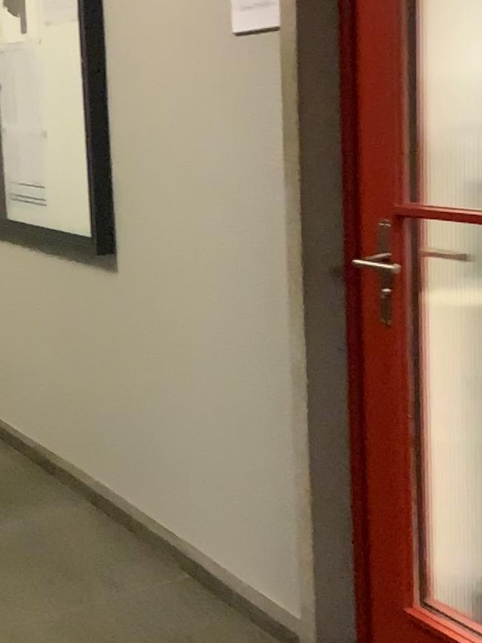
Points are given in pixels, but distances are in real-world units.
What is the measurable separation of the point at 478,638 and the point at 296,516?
547 mm

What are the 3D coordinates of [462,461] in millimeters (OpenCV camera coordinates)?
(580, 367, 3178)

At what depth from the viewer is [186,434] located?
3.32 metres

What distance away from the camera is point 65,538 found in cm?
367

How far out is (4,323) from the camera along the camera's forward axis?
15.0 feet

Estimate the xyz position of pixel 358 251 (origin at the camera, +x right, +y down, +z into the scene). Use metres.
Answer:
(0.25, -0.15, 2.56)

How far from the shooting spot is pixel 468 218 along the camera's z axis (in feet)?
7.69

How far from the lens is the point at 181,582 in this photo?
3328 millimetres

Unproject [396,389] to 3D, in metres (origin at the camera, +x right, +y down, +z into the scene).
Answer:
(0.32, 0.14, 2.52)

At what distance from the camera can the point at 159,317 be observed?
339 cm

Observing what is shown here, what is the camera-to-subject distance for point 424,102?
251 centimetres

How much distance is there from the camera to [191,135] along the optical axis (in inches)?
122

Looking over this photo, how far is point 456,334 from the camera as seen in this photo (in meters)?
3.13
